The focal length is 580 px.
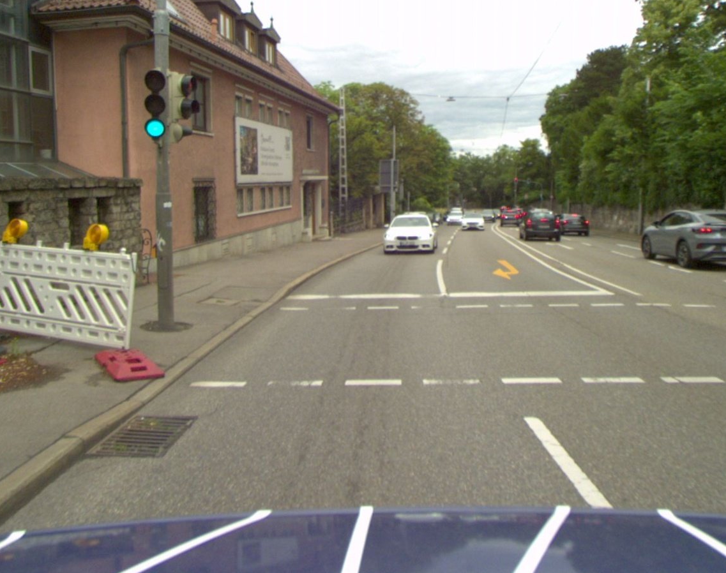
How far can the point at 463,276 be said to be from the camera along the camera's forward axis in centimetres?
1426

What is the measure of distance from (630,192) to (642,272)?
2273cm

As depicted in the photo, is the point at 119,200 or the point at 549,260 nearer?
the point at 119,200

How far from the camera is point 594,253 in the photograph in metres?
21.4

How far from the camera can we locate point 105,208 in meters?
9.55

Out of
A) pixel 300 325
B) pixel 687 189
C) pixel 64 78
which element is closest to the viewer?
pixel 300 325

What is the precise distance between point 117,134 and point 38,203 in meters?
4.89

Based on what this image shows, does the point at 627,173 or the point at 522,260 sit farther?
the point at 627,173

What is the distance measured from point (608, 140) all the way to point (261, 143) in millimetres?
25699

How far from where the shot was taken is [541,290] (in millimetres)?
11619

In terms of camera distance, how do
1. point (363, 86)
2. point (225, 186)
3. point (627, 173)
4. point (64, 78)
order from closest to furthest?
1. point (64, 78)
2. point (225, 186)
3. point (627, 173)
4. point (363, 86)

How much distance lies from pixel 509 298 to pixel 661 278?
17.6 feet

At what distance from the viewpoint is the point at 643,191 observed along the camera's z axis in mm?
31975

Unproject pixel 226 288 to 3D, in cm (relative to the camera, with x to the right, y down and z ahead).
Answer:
(-274, -2, 1185)

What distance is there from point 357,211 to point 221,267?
2262 cm

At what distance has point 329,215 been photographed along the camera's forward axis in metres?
29.7

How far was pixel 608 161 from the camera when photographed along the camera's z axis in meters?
40.0

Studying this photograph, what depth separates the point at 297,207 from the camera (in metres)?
24.2

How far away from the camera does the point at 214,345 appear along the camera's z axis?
24.3 ft

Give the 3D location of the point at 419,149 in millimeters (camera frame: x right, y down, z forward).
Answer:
(5269, -12894, 53077)

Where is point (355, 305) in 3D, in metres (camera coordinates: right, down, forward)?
(-0.12, 0.30, 10.57)

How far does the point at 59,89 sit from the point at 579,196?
4892cm

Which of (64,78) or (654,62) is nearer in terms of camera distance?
(64,78)
